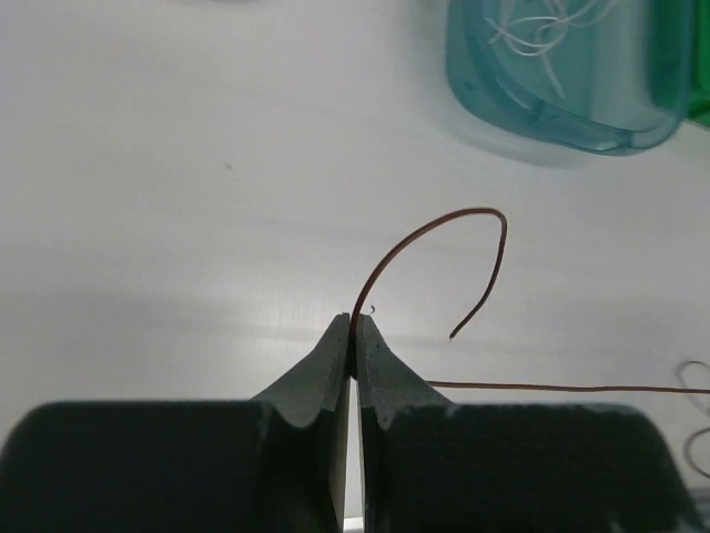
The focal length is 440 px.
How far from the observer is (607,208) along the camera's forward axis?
47.7 centimetres

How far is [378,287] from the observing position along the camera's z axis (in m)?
0.377

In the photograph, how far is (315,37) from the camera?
378 mm

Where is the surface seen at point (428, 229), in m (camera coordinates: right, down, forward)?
(0.065, -0.040, 0.397)

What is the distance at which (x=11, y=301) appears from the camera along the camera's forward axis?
11.29 inches

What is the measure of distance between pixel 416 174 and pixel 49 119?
28.9 cm

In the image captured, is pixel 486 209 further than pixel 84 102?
Yes

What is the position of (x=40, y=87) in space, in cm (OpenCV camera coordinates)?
(-22.4, -13.1, 30.4)

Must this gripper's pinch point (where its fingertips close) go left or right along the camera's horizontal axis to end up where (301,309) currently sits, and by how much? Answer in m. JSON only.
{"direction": "left", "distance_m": 0.044}

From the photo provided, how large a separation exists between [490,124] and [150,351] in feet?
1.208

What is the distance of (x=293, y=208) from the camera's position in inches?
14.07

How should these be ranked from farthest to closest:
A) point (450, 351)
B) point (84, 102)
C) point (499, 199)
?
point (499, 199) > point (450, 351) > point (84, 102)

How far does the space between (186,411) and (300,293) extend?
32.1 centimetres

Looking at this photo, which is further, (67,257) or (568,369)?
(568,369)

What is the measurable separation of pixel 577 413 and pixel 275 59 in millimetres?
391

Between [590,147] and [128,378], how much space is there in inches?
16.49

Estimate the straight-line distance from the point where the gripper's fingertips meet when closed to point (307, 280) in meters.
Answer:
0.210

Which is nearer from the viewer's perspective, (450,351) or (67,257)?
(67,257)

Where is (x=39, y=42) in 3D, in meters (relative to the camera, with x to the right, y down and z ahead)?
(-0.227, -0.164, 0.307)

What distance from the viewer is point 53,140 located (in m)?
0.304

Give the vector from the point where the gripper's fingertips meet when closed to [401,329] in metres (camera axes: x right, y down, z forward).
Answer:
(0.040, 0.031, 0.231)

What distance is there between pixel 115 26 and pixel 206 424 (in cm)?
39.1

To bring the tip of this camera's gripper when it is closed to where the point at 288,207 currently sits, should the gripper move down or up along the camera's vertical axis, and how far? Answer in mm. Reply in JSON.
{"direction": "up", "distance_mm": 71}

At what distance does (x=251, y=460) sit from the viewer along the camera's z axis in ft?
0.103

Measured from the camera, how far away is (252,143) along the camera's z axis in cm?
35.1

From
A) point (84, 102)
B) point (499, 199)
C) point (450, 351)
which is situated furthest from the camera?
point (499, 199)

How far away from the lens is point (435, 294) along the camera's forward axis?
395 millimetres
